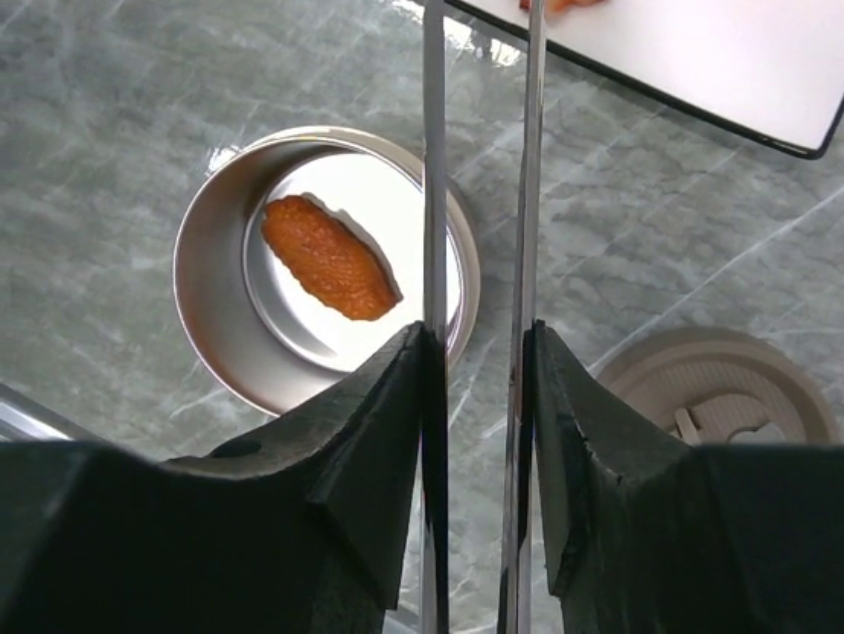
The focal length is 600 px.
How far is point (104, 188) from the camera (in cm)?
27.4
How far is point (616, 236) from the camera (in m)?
0.264
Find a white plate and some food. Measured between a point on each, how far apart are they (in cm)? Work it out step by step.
White plate: at (756, 43), depth ≈ 23.2 cm
Food: at (329, 261), depth ≈ 25.0 cm
Difference in the image plane ≈ 19.1 cm
Depth difference = 25.0 - 23.2 = 1.8 cm
Straight-line distance = √(difference in the image plane² + depth difference²) = √(19.1² + 1.8²) = 19.2 cm
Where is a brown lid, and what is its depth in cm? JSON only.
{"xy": [716, 386], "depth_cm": 26.0}
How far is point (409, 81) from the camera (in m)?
0.257
